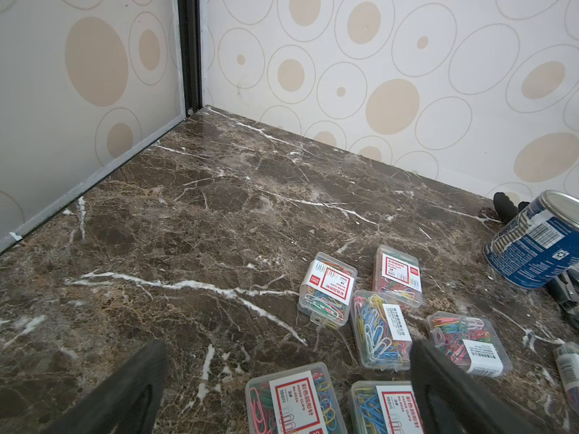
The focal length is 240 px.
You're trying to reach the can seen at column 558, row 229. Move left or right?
right

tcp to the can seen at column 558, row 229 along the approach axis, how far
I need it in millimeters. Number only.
205

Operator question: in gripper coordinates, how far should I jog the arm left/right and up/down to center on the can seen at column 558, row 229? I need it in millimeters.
right by 346 / down by 66

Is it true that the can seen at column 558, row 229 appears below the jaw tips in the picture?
no

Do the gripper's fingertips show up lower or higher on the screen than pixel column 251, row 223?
lower

